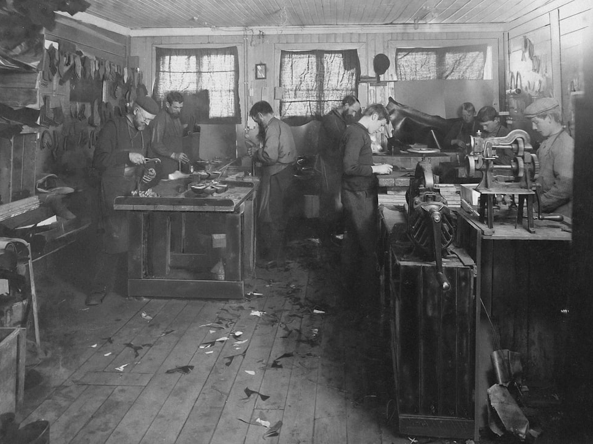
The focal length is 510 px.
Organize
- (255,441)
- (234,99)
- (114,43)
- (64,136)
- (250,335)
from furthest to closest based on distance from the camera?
(234,99)
(114,43)
(64,136)
(250,335)
(255,441)

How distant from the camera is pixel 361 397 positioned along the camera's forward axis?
7.89 ft

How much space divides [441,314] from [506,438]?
2.04 ft

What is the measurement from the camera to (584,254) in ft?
2.73

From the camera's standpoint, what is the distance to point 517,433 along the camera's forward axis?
209cm

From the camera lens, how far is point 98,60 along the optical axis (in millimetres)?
4659

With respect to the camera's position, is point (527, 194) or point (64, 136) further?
point (64, 136)

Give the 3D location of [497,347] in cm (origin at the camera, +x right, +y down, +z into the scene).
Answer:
(97, 61, 246)

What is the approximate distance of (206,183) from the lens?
4069 millimetres

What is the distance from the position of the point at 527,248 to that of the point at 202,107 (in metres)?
4.50

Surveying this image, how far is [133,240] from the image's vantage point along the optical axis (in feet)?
12.4

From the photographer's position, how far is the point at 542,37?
4.74 meters

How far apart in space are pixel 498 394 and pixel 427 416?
0.44 meters

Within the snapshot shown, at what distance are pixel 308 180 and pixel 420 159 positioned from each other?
145 cm

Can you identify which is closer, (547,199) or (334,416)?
(334,416)

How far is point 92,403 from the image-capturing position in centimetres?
233

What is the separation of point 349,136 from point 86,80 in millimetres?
2368

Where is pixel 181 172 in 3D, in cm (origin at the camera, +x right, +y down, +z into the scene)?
(-108, -47, 478)

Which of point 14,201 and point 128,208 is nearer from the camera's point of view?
point 14,201

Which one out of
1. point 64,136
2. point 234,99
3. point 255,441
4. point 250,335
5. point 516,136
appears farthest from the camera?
point 234,99

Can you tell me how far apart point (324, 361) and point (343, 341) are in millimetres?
305

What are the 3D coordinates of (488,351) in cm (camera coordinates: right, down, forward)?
(92, 62, 244)

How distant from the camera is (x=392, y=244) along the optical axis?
7.94 ft
